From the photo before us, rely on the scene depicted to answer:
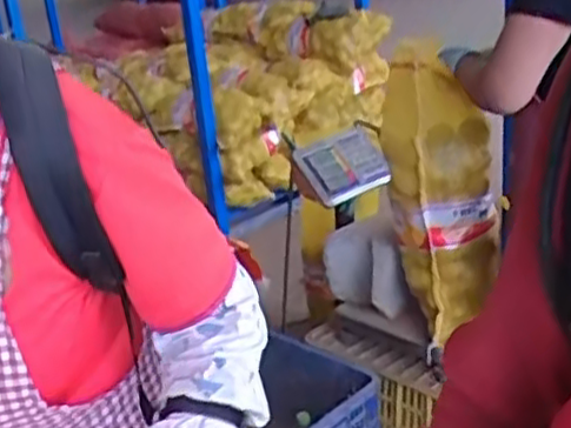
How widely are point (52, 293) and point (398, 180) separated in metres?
1.24

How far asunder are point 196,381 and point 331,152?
1392 millimetres

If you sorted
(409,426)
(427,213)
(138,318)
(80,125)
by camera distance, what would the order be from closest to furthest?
(80,125), (138,318), (427,213), (409,426)

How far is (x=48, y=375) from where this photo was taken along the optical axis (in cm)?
76.6

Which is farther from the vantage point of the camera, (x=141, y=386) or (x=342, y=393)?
(x=342, y=393)

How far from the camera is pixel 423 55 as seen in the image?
1.73 m

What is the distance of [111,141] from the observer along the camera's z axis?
72.3 cm

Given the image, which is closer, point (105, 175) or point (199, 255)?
point (105, 175)

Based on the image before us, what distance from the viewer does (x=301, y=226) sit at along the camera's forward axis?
2900mm

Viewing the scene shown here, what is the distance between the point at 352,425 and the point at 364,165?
704 mm

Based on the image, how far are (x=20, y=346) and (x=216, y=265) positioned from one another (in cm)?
21.3

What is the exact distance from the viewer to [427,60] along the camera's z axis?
68.52 inches

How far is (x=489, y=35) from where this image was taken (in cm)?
188.1

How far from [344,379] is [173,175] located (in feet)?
4.72

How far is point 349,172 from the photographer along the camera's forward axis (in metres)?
2.14

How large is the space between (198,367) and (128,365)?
123 millimetres

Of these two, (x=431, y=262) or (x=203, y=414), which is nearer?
(x=203, y=414)

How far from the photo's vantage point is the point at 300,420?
1987 mm

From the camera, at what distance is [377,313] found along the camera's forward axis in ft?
6.62

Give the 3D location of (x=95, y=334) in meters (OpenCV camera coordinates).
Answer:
(-0.191, 0.122, 0.810)

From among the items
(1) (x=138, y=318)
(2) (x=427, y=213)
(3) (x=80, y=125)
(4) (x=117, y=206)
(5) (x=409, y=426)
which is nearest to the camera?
(3) (x=80, y=125)

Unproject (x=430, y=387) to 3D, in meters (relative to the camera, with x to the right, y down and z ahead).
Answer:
(0.351, 0.421, 1.970)

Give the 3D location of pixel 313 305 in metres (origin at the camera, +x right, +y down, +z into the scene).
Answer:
(0.091, 0.293, 2.601)
